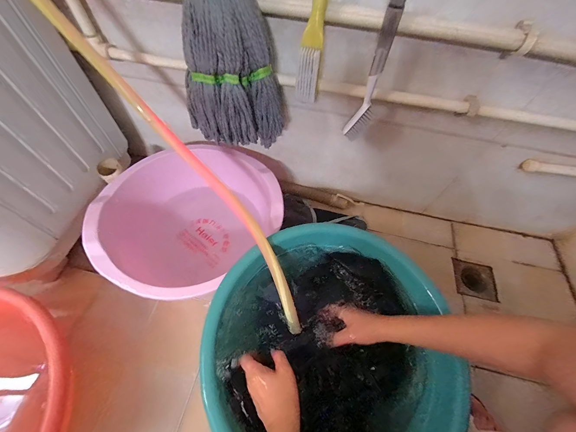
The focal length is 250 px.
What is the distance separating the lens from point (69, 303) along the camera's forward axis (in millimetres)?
598

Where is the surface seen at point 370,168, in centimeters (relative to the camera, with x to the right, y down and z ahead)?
(22.6, -13.2, 67.6)

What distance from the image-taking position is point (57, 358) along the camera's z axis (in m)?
0.396

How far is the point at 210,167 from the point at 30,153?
1.113ft

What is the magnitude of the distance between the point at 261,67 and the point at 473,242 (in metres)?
0.768

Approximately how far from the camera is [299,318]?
1.516ft

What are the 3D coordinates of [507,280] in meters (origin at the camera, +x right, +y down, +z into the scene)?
(0.612, 0.179, 0.683)

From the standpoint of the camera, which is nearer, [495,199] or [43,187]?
[43,187]

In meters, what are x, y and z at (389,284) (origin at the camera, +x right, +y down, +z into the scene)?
(0.209, 0.141, 0.506)

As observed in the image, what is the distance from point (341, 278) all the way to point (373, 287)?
0.064m

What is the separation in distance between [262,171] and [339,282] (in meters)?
0.311

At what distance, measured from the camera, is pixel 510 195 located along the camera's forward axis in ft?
2.191

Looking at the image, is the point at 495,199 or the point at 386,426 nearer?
the point at 386,426

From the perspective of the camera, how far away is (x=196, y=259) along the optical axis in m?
0.634

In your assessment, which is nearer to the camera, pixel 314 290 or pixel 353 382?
pixel 353 382

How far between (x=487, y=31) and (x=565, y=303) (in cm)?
73.4

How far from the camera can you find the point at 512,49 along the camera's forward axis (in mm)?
368

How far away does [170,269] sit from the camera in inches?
23.55

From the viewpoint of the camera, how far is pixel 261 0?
0.374 meters

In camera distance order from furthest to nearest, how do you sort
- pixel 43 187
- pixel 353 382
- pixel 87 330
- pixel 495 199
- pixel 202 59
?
pixel 495 199 > pixel 87 330 > pixel 43 187 > pixel 353 382 > pixel 202 59

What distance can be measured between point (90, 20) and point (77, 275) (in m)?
0.585

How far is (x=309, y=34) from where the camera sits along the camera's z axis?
374 mm

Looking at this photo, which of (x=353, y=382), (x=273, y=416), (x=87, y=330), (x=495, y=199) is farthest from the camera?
(x=495, y=199)
